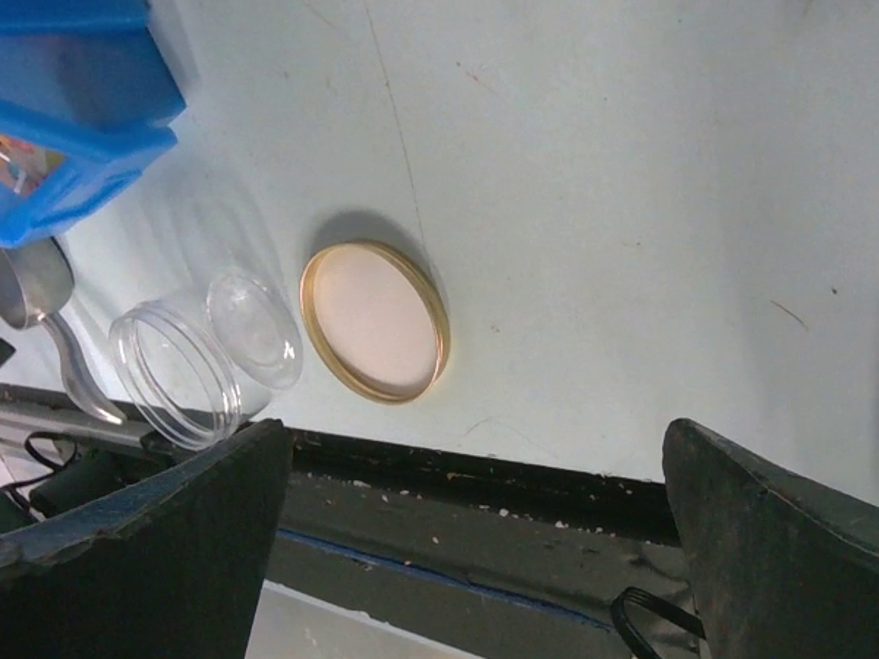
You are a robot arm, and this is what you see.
How far is the fingertip position from the gold-rimmed lid near [369, 300], in centimeters?
17.0

Say whether the jar is left of the gripper.
yes

would 40 cm of forward travel leave the gripper short of the blue bin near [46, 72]
no

How far do the arm's fingertips sit from the gold lid near [353, 380], in centimeters?
19.6

Distance the end effector must still advance to come level with the jar, in centimeters?
12.4

